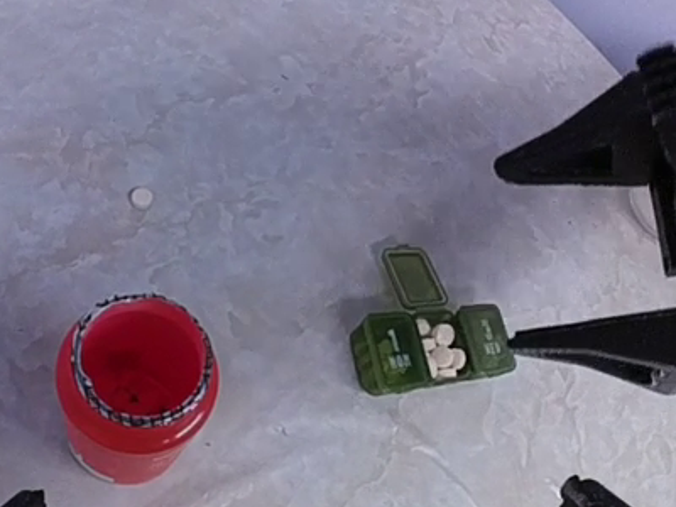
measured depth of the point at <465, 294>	0.359 m.
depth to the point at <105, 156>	0.310 m.
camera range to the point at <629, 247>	0.448 m.
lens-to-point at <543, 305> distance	0.379 m.
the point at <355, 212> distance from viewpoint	0.357 m.
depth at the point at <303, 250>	0.330 m.
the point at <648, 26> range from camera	0.625 m.
